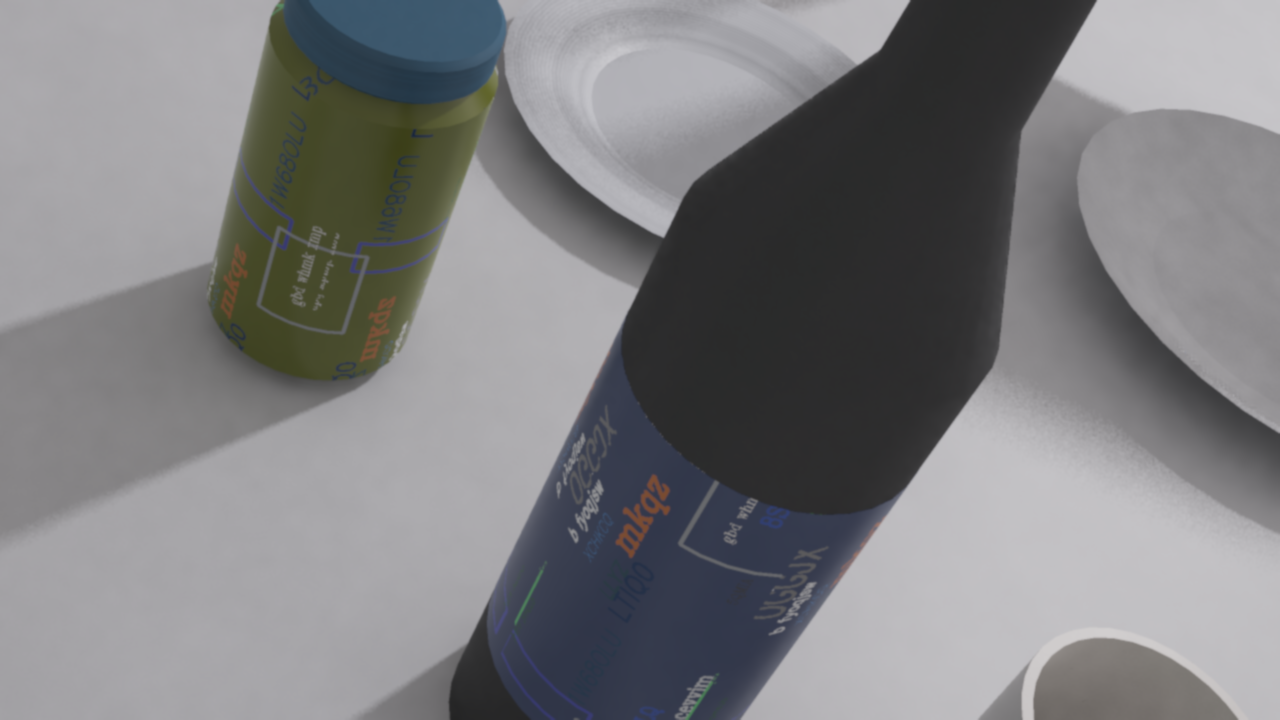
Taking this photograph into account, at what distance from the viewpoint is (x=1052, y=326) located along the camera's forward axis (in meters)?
0.70

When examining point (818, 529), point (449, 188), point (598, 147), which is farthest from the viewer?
point (598, 147)

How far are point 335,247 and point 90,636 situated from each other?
129 mm

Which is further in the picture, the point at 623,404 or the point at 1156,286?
the point at 1156,286

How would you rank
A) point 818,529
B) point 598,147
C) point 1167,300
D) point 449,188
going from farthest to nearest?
point 1167,300, point 598,147, point 449,188, point 818,529

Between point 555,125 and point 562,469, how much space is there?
0.904 feet

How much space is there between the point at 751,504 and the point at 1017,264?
0.39m

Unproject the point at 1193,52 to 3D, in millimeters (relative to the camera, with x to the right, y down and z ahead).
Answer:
(298, -166, 917)

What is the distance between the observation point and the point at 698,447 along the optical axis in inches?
14.27

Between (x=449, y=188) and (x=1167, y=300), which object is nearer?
(x=449, y=188)

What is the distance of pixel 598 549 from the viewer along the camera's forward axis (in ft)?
1.30

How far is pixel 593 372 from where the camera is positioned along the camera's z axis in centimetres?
59.3

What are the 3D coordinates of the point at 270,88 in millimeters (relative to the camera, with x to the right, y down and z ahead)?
(-104, -76, 478)

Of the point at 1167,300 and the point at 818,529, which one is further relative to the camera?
the point at 1167,300

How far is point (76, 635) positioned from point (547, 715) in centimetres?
13.1

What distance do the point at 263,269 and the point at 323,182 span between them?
0.145 feet

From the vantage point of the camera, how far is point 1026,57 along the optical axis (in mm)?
310

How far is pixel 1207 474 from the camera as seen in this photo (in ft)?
2.21

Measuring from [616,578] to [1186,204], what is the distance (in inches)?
19.41

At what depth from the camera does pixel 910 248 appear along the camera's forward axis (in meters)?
0.33

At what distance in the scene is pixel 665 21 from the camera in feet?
2.44

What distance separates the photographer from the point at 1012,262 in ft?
2.38

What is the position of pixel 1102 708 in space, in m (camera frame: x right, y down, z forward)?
(0.125, 0.094, 0.459)
